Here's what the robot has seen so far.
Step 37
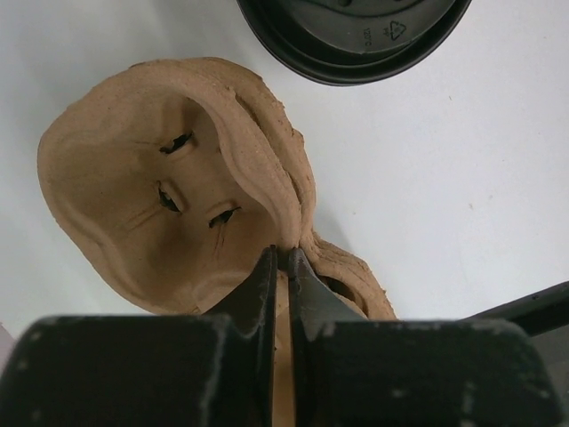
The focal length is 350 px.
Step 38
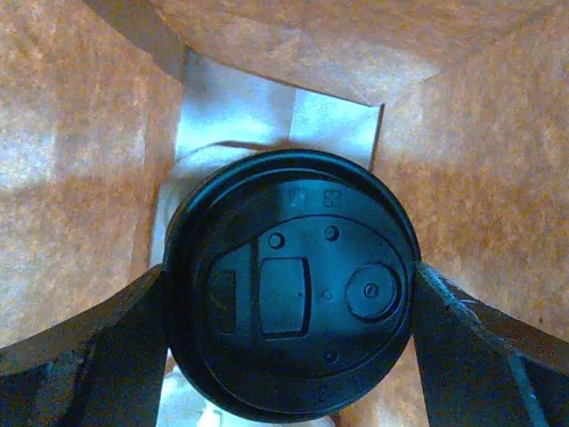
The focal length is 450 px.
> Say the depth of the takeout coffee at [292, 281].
13.2 cm
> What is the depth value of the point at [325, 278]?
13.0 cm
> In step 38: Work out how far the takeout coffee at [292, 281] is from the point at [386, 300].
2.9 cm
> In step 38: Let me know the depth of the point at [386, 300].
13.3 cm
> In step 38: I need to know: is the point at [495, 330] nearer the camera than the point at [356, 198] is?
yes
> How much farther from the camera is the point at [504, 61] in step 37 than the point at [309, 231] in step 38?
7.6 cm
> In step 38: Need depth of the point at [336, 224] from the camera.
12.8 cm
